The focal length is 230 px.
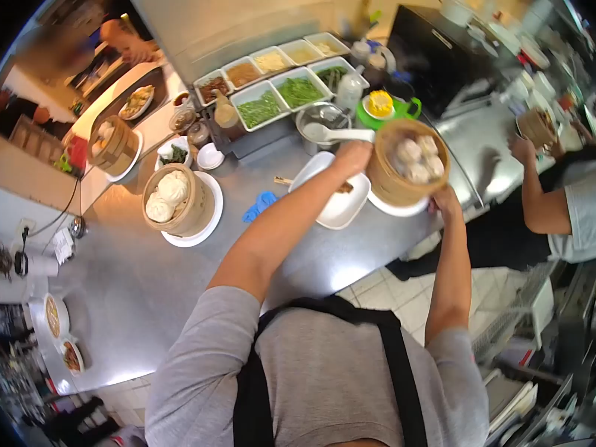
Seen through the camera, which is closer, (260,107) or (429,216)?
(429,216)

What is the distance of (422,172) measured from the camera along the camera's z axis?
0.37 metres

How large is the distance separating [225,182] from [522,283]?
7.261ft

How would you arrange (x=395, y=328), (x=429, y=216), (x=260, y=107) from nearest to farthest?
(x=395, y=328), (x=429, y=216), (x=260, y=107)

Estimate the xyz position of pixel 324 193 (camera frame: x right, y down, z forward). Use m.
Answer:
(0.041, -0.048, 0.359)

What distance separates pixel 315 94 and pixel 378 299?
3.805 feet

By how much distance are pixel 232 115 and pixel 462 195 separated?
24.02 inches

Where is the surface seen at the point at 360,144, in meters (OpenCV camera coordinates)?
(0.113, -0.146, 0.394)

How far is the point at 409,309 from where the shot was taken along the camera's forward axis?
115.4 centimetres

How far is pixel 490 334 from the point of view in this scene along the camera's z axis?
1.08m

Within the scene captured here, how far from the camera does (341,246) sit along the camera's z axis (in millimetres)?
501

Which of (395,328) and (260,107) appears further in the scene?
(260,107)

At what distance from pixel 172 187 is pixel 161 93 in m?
0.65

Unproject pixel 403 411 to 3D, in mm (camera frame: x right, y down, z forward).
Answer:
(99, 178, 145)

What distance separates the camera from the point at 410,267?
1203 millimetres

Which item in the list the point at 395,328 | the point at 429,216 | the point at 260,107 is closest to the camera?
the point at 395,328

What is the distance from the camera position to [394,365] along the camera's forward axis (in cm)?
19.6

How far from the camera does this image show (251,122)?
54.2 centimetres

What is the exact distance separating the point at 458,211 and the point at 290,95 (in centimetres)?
49.0

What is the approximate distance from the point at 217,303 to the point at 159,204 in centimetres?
29.3

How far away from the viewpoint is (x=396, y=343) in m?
0.23

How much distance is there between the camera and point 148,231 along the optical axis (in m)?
0.52
